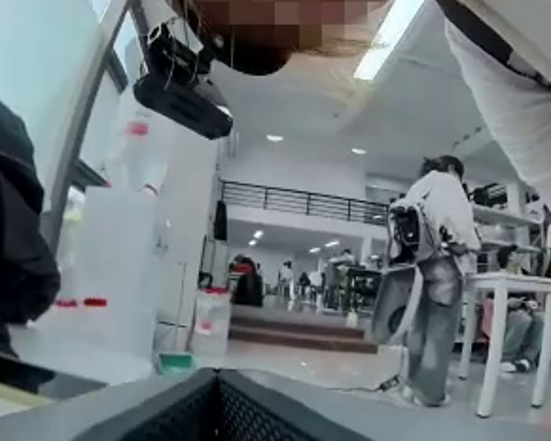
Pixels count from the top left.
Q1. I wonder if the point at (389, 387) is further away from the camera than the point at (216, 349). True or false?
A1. False.

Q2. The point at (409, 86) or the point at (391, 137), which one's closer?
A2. The point at (409, 86) sits closer.

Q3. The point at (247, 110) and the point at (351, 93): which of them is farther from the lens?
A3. The more distant is the point at (247, 110).

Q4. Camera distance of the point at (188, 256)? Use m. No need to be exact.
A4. Close to 2.1 m.

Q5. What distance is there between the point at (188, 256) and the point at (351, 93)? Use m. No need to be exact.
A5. Close to 2.9 m.

